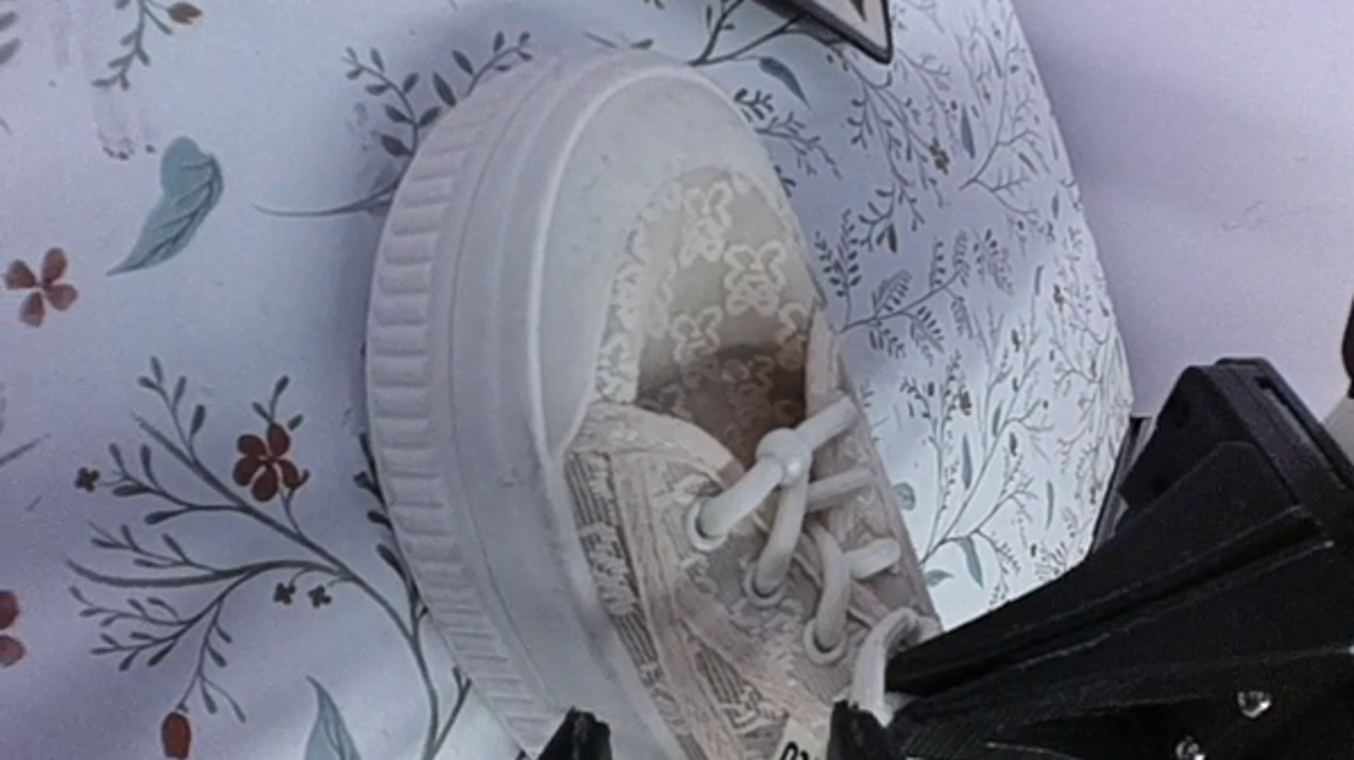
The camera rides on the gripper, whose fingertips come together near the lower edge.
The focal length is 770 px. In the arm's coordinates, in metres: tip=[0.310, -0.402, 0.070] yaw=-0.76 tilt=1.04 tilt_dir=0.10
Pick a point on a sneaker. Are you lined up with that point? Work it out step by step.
Sneaker: at (652, 534)
Going straight down, the gripper lands at: (509, 692)
Offset right in the picture ≈ 0.004 m
Offset up in the picture ≈ 0.029 m
Picture right, in the arm's axes = (cos(yaw), sin(yaw)) = (cos(-0.76), sin(-0.76)) = (0.725, -0.689)
Picture up, in the arm's axes = (-sin(yaw), cos(yaw)) = (0.689, 0.725)
Move = offset right * picture right + offset up * picture up = 0.004 * (0.725, -0.689) + 0.029 * (0.689, 0.725) = (0.023, 0.018) m
New position = tip + move = (0.310, -0.402) + (0.023, 0.018) = (0.333, -0.384) m
Distance to move = sqrt(0.023^2 + 0.018^2) = 0.029 m
Lined up (within 0.02 m)? 0.029 >= 0.02, so no
